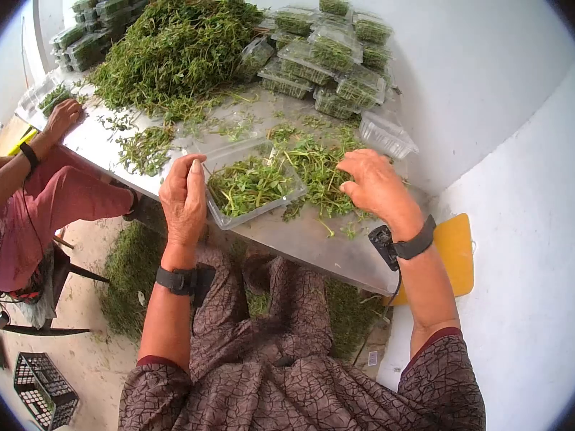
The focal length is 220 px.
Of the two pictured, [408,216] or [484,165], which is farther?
[484,165]

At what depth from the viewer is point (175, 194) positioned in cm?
24.5

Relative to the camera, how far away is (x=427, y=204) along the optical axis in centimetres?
102.6

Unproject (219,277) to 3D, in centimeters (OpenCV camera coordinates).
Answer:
(-14.9, 13.6, 45.5)

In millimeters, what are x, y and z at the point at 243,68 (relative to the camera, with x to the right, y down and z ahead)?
(-102, -343, 427)

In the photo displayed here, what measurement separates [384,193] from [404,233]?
2.22 inches

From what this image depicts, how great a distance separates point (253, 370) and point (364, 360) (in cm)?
91.0

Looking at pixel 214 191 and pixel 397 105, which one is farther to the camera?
pixel 397 105

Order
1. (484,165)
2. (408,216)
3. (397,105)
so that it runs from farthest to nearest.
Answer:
(484,165), (397,105), (408,216)

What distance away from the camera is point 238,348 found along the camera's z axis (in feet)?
1.142

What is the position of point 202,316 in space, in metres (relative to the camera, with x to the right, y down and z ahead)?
(-0.182, 0.215, 0.412)

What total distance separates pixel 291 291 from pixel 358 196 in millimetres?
275

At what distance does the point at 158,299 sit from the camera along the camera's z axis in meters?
0.238

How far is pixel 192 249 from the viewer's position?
269 millimetres

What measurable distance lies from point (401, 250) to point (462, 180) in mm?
934

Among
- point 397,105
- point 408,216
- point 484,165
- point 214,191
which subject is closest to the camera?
point 408,216

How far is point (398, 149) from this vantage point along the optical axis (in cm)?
43.1

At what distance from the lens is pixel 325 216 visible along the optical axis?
352 mm

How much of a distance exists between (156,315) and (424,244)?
0.357 meters

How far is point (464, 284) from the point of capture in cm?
60.7

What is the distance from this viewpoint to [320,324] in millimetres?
436

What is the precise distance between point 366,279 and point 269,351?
0.687ft
